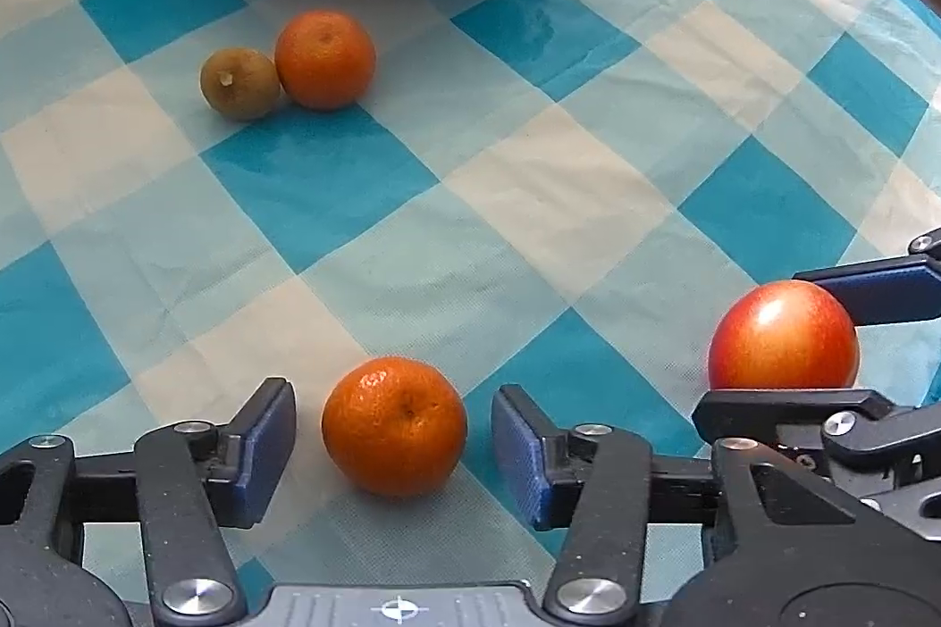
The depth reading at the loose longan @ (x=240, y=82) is 20.2 centimeters.
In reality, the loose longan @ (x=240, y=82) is 2.4 centimeters wide.
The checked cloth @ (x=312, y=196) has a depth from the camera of 20.4 centimeters.
